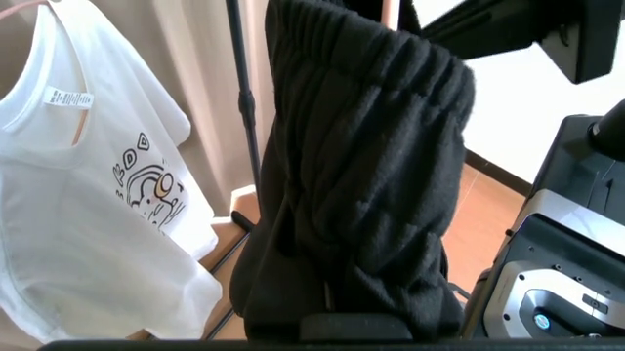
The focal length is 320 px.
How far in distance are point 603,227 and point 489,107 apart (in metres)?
1.036

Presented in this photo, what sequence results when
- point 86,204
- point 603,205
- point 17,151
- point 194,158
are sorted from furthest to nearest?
point 194,158
point 603,205
point 86,204
point 17,151

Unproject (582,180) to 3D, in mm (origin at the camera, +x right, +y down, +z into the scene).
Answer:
(423, 9, 493)

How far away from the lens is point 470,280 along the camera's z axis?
1298 millimetres

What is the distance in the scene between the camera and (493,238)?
1.410m

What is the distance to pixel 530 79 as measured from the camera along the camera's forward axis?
3.862 ft

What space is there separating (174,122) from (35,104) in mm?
394

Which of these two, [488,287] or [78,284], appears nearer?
[78,284]

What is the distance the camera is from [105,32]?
0.480 metres

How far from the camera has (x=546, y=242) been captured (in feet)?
1.506

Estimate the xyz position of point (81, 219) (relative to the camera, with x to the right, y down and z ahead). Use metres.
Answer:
(-0.258, 0.051, 0.356)

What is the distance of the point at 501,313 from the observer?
0.400 m

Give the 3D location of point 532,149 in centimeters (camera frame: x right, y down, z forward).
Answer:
(94.8, -10.9, 135.5)

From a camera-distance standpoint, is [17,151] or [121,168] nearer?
[17,151]

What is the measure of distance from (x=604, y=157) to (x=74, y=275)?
75.3 centimetres

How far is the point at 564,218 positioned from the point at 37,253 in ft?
2.090

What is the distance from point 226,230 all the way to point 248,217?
0.350 feet

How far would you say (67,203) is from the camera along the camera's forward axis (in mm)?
338

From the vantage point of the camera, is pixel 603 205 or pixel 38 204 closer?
pixel 38 204

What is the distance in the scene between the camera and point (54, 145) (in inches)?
13.00

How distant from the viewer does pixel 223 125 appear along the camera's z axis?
3.233 feet

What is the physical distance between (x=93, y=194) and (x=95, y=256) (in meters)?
0.074

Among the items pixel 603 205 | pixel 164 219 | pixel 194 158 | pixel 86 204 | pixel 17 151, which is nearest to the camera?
pixel 17 151
